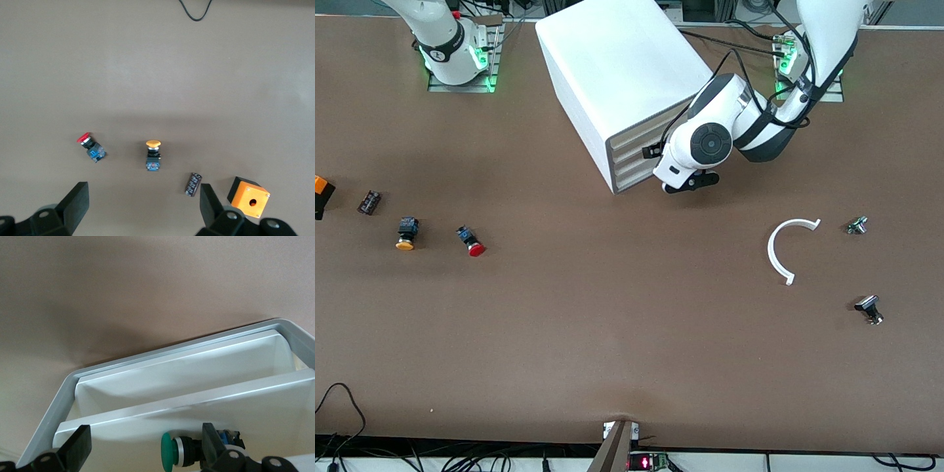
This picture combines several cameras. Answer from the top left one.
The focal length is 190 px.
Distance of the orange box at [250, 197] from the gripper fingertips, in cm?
44.7 centimeters.
